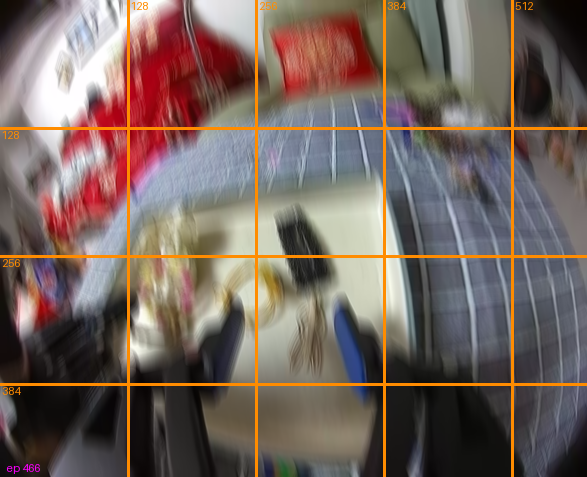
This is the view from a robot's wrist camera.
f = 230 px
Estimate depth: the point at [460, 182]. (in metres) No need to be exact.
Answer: 0.18 m.
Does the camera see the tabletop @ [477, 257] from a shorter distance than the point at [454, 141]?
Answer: Yes.
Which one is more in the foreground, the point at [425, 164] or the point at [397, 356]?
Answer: The point at [397, 356].
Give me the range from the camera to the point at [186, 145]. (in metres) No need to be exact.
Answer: 0.45 m.
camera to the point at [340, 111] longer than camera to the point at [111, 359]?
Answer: Yes.
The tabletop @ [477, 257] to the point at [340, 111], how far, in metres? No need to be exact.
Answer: 0.32 m.
